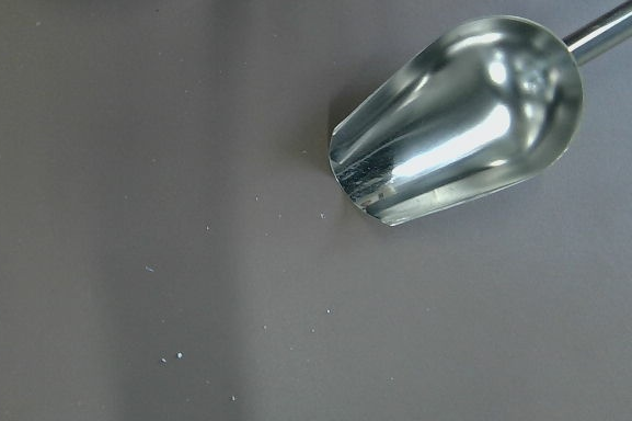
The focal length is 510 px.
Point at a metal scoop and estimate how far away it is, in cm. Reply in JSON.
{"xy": [480, 113], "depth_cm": 30.1}
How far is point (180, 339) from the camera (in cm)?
33.3
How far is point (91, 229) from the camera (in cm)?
33.1
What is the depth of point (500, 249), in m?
0.329
